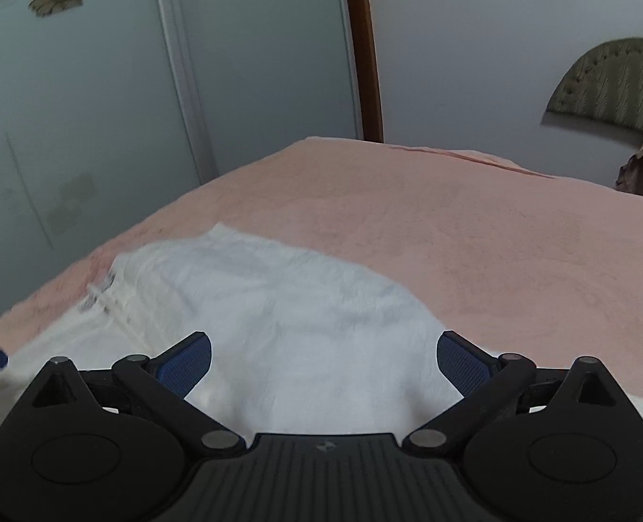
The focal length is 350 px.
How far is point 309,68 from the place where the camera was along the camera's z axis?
3.984ft

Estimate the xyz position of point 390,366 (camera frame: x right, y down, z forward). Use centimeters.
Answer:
(3.6, 5.5, 17.7)

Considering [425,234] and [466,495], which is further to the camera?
[425,234]

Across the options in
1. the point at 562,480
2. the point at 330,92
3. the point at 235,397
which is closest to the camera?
the point at 562,480

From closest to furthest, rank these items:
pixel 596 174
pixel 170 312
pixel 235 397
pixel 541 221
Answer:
pixel 235 397, pixel 170 312, pixel 541 221, pixel 596 174

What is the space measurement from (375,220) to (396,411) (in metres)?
0.258

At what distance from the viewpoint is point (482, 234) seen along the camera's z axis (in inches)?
13.18

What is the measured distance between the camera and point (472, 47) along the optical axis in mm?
982

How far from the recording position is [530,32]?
0.807m

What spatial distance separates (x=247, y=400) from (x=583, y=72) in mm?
1191

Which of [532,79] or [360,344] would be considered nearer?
[360,344]

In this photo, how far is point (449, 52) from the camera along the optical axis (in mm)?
1055

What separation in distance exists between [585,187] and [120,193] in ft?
3.504

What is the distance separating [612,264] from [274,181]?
43.2cm

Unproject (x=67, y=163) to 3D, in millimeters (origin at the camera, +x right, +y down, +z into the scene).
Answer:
(-679, -253, 736)

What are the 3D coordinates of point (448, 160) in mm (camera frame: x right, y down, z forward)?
(184, -146, 475)

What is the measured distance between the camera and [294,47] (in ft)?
3.696

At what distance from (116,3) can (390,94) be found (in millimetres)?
1094

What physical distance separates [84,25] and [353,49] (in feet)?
3.553

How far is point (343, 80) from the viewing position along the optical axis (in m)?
1.355

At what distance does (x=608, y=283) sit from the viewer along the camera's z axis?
0.770 feet

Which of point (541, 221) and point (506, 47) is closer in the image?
point (541, 221)

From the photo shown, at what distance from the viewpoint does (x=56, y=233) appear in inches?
30.36
